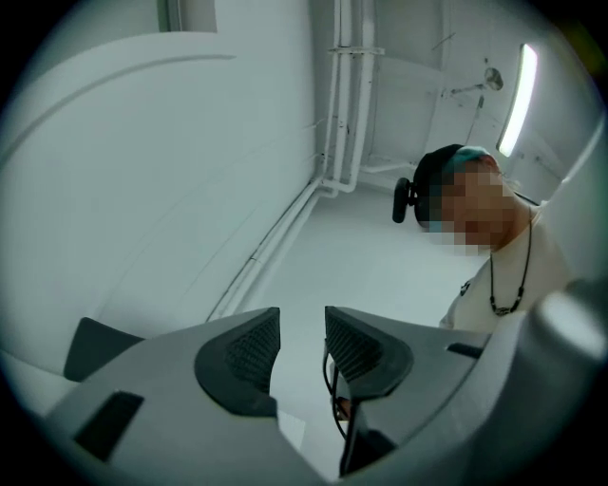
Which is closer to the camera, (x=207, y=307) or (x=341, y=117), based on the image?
(x=207, y=307)

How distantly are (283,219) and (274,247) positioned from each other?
255mm

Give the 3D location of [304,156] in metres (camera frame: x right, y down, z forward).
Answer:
(0.000, -0.793, 1.262)

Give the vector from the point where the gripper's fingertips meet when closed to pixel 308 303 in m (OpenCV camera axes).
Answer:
(0.019, 0.419, 0.876)

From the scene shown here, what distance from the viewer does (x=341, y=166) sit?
1505 mm

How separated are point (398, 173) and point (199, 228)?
2.100 m

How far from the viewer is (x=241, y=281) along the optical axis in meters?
0.858

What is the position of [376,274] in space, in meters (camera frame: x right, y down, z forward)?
(0.598, 0.301, 1.094)

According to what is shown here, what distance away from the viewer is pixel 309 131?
1.186 metres

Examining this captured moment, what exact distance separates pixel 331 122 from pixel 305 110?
34.8 centimetres

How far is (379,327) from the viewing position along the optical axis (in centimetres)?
6.0

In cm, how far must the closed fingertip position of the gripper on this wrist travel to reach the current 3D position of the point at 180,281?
65.4

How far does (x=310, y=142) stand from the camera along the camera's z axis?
4.234 feet

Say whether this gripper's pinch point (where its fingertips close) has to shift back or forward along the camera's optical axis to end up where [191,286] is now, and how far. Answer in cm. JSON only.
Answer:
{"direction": "forward", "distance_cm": 42.3}

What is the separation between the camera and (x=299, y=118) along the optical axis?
0.970 metres

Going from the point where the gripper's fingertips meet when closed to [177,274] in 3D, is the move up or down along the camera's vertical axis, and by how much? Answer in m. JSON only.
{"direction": "down", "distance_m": 0.094}

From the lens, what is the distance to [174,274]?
444 millimetres

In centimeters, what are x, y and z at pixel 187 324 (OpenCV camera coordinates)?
(-57.6, 42.3, 52.5)

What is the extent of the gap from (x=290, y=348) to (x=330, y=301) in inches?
16.88

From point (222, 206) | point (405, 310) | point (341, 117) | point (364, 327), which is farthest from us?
point (341, 117)

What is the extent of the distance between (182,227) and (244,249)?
0.436 meters

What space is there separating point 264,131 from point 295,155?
459mm

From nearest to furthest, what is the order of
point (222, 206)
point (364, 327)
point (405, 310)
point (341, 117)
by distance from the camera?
point (364, 327), point (222, 206), point (405, 310), point (341, 117)

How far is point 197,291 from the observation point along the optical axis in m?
0.570

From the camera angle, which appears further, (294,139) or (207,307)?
(294,139)

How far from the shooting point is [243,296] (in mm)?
837
